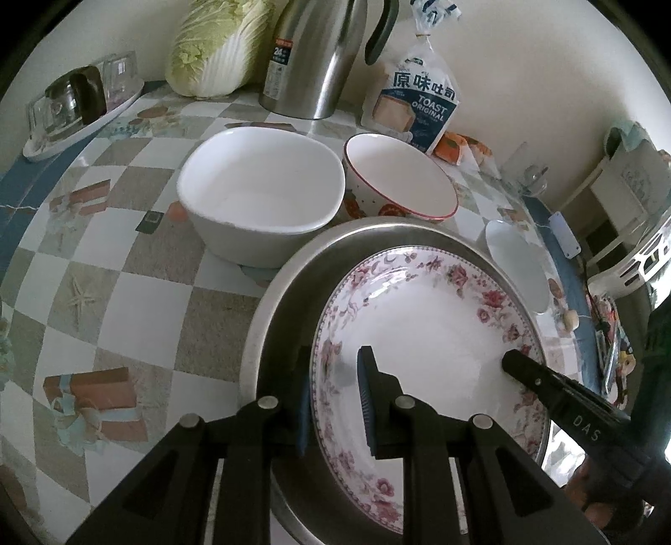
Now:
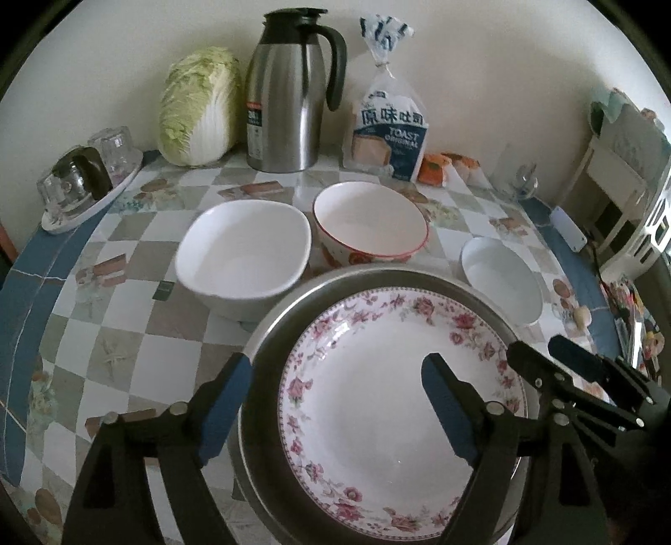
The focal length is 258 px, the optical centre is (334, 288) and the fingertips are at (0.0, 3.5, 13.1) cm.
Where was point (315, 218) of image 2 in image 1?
[347, 161]
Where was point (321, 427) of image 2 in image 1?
[349, 405]
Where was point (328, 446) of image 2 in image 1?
[357, 429]
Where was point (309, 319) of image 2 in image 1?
[348, 266]
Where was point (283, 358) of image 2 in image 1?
[314, 310]
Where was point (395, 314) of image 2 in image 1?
[429, 278]
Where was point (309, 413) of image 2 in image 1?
[337, 386]
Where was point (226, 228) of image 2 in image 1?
[245, 153]
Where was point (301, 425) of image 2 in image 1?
[330, 401]
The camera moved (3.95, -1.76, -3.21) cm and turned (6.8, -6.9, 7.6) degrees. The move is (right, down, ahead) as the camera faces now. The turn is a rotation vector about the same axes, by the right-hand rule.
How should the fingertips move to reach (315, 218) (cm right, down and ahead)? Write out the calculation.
In image 1: (347, 161)
Lens distortion: small
With the camera's turn undone = (347, 161) rotated by (-6.8, 6.9, -7.6) degrees = (363, 194)
Shift in x = 363 - 315 = 48 px
Pixels from centre = 363 - 334 = 29 px
Depth = (focal length × move right - pixels from centre × move ahead) / shift = (258 × 3.95 - 29 × (-3.21)) / 48 = (1019.1 - (-93.09)) / 48 = 1112.19 / 48 = 23.2 cm
Right of the camera ≈ -1.8 cm
Down from the camera ≈ -6.5 cm
From the fingertips = (right, down, depth) - fingertips = (-1.8, -6.5, 23.2) - (0.0, 3.5, 13.1) = (-1.8, -10.0, 10.1) cm
Would the fingertips close on that exact spot? no
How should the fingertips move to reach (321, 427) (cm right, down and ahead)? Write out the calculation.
In image 1: (349, 405)
Lens distortion: noticeable, but triangulation still works here
With the camera's turn undone = (349, 405) rotated by (-6.8, 6.9, -7.6) degrees = (401, 441)
Shift in x = 401 - 321 = 80 px
Pixels from centre = 401 - 334 = 67 px
Depth = (focal length × move right - pixels from centre × move ahead) / shift = (258 × 3.95 - 67 × (-3.21)) / 80 = (1019.1 - (-215.07)) / 80 = 1234.17 / 80 = 15.4 cm
Right of the camera ≈ -0.9 cm
Down from the camera ≈ 9.3 cm
From the fingertips = (right, down, depth) - fingertips = (-0.9, 9.3, 15.4) - (0.0, 3.5, 13.1) = (-0.9, 5.8, 2.3) cm
Would the fingertips close on that exact spot? no
